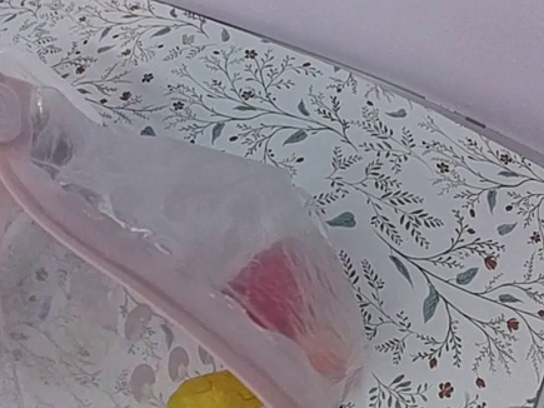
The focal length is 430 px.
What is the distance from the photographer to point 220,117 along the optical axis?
0.520 m

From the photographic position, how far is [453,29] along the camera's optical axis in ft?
1.401

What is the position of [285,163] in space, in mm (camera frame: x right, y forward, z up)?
(16, 488, 47)

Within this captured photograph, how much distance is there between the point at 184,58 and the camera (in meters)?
0.569

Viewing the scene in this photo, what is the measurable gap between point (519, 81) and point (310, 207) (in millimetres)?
292

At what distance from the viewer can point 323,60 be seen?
0.567 m

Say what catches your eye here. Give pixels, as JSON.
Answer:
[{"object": "zipper", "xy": [163, 309]}]

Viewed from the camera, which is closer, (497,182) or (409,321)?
(409,321)

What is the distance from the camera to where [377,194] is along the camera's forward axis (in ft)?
1.528

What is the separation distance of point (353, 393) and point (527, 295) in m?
0.222

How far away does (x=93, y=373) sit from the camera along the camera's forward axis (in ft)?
1.221

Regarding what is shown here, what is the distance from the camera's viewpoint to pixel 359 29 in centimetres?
50.3

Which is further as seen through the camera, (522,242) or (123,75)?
(123,75)

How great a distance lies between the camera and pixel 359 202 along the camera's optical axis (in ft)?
1.518

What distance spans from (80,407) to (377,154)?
427mm

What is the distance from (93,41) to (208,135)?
0.281 meters

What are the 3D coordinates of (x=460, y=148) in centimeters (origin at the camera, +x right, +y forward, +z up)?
(23.3, 49.0, 7.0)

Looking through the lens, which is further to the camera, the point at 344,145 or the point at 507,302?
the point at 344,145
